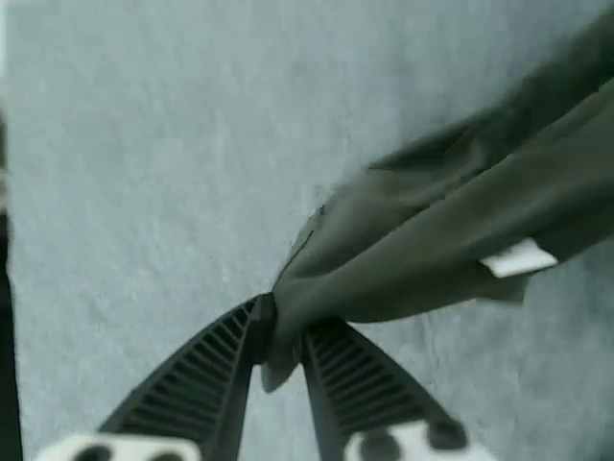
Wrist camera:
Please determine whether the spot at (550, 351) is closer to the camera than the spot at (164, 76). Answer: yes
Find the distance between the spot at (228, 109) and the spot at (341, 136). Use a full sentence. Answer: The estimated distance from the spot at (341, 136) to the spot at (228, 109) is 3.8 inches.
What's the distance from my viewpoint to the spot at (341, 136)? Use a full sentence. Answer: From the lens, the spot at (341, 136) is about 12.0 inches away.
what is distance of the spot at (226, 109) to the camera
Use a full sentence. Answer: Looking through the camera, the spot at (226, 109) is about 13.4 inches away.
Say whether the spot at (405, 332) is located less than 7.1 inches from the camera that shot this. Answer: no
Estimate the depth separation of the spot at (228, 109) relative to the spot at (577, 324). Use a full sentence. Answer: The camera's distance to the spot at (228, 109) is greater than its distance to the spot at (577, 324) by 3.5 inches.
Calculate the distance from the spot at (164, 76) to the spot at (577, 324). Use a full sentence. Answer: The distance from the spot at (164, 76) to the spot at (577, 324) is 13.7 inches.
Give the 3D distance separating the spot at (405, 332) and the spot at (550, 351). Use a full sentence. Answer: As the crow flies, the spot at (405, 332) to the spot at (550, 351) is 3.3 inches.
